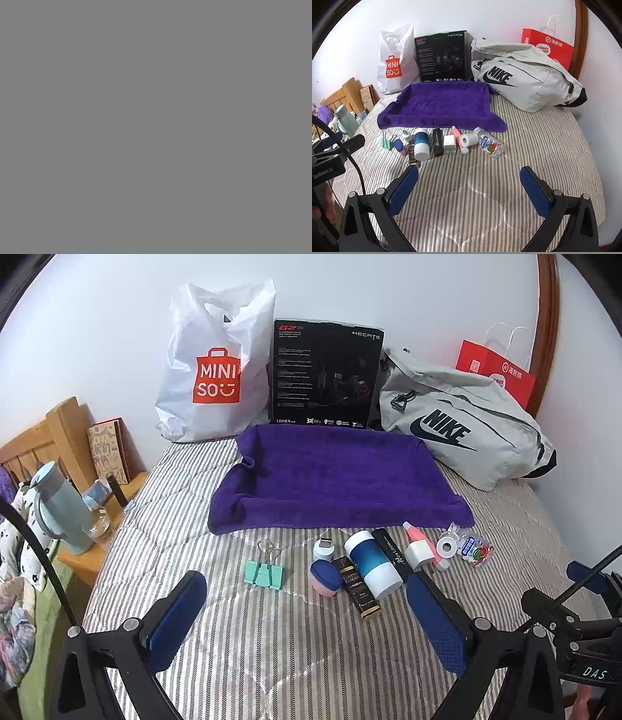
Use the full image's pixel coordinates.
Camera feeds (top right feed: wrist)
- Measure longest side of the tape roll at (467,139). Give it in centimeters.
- My estimate is 4.1 centimetres.
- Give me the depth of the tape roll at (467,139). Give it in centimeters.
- Maybe 25.4 centimetres.
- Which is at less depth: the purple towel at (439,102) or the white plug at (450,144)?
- The white plug, by the look of it.
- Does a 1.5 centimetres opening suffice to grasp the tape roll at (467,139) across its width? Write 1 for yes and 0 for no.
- 0
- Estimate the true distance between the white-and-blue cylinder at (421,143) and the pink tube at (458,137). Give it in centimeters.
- Straight line: 8.9 centimetres.
